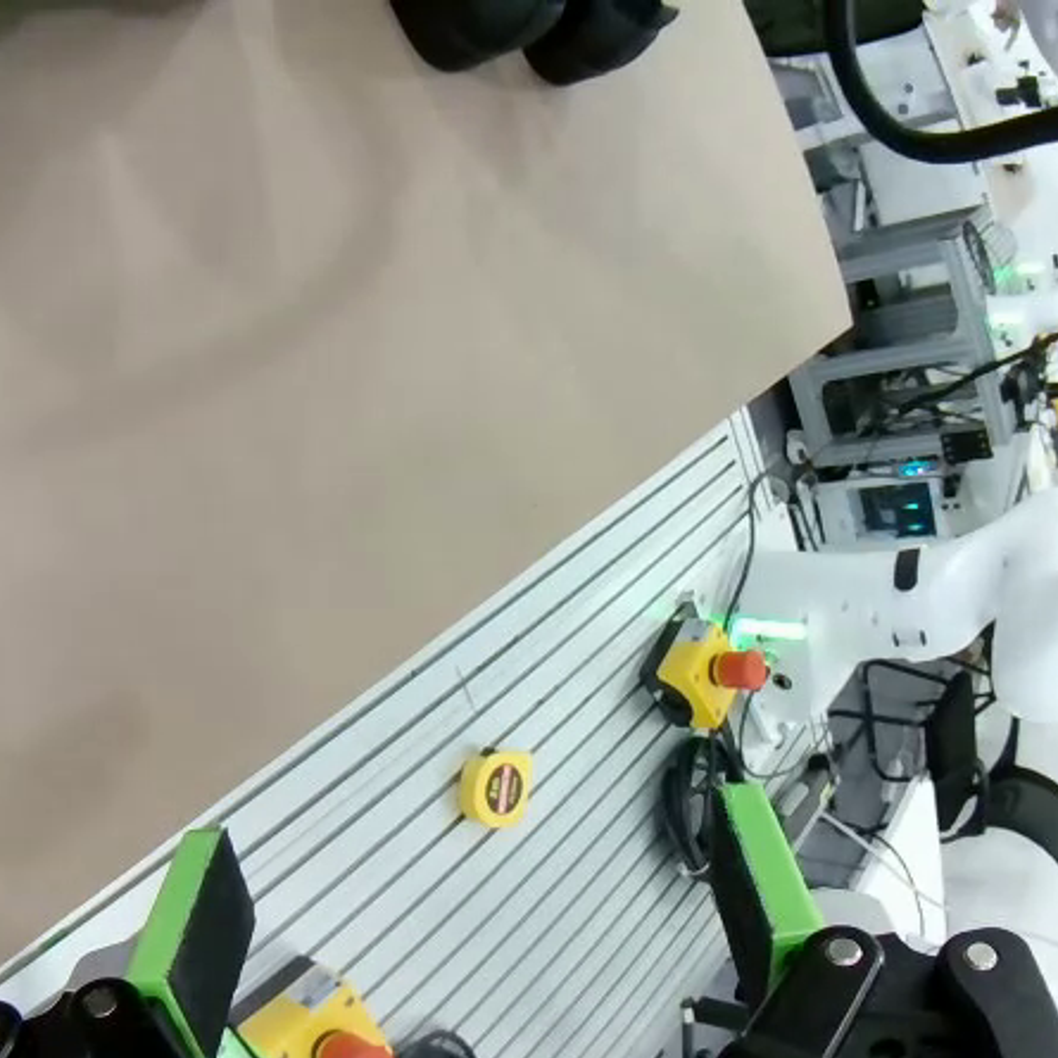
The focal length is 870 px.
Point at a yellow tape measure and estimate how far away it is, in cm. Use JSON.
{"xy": [498, 788], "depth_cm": 64.8}
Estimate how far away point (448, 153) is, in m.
0.467
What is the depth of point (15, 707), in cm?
30.4
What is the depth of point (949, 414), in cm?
240.0
